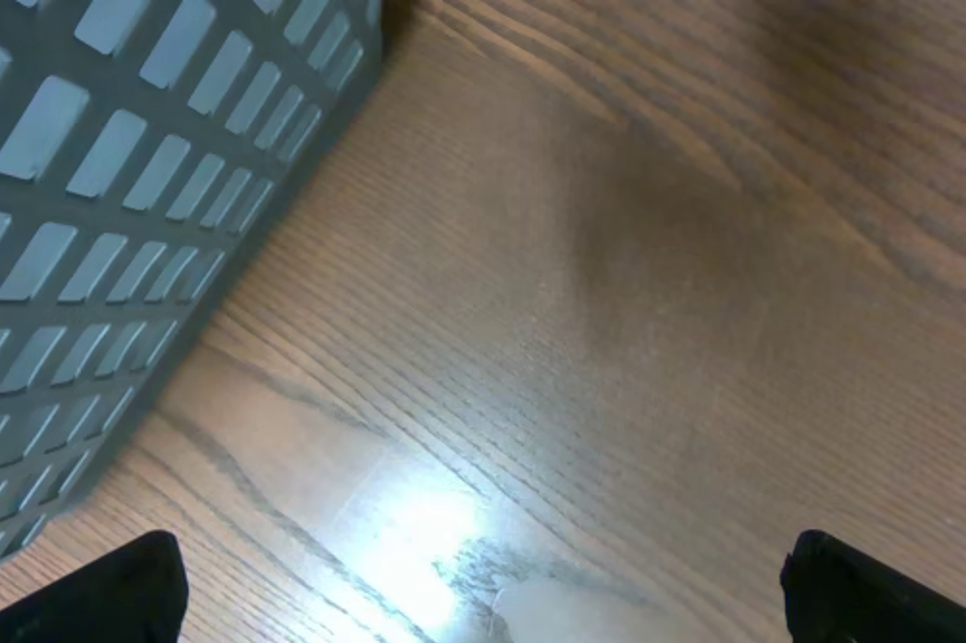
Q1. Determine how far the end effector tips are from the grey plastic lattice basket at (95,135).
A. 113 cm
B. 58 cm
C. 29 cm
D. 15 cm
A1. D.

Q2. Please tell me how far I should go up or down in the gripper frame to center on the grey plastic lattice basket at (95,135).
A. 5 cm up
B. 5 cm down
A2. A.

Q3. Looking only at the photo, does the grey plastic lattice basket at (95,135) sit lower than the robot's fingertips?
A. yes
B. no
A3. B.

